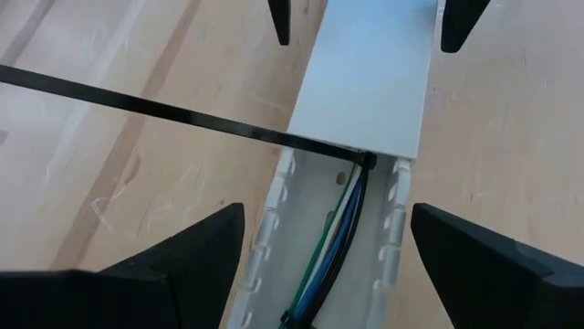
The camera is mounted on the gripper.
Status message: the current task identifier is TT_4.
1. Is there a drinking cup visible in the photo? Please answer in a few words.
No, there is not.
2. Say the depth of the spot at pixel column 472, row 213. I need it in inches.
6.3 inches
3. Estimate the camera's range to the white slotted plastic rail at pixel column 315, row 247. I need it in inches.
6.2 inches
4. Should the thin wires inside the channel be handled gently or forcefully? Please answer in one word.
Gently
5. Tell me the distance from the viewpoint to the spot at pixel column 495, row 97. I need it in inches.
7.3 inches
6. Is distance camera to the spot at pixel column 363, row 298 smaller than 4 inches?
no
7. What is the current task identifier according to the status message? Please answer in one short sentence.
The current task identifier is TT_4.
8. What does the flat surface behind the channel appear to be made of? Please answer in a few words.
It appears to be wood.
